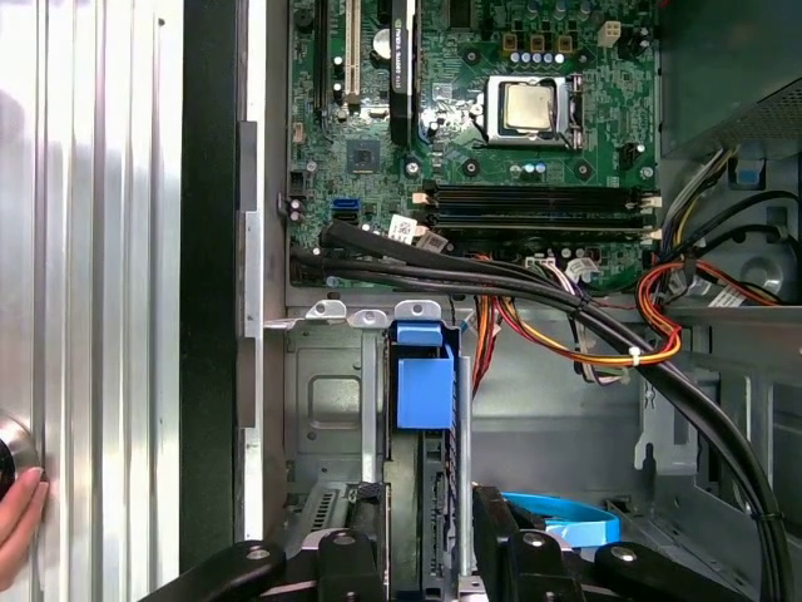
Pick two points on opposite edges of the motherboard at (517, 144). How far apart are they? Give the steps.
Real size: about 24.4 cm
Edges: (290, 144), (654, 144)
Apparent size = 654 - 290 = 364 px
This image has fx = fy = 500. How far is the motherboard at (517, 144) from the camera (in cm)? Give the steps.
Depth = focal length * real size / apparent size = 500 * 24.4 / 364 = 33.5 cm
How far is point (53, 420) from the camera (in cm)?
33.8
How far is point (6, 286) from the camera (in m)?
0.335
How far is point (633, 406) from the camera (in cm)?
34.6
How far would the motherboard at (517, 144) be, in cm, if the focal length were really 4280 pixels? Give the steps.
Depth = focal length * real size / apparent size = 4280 * 24.4 / 364 = 286.9 cm
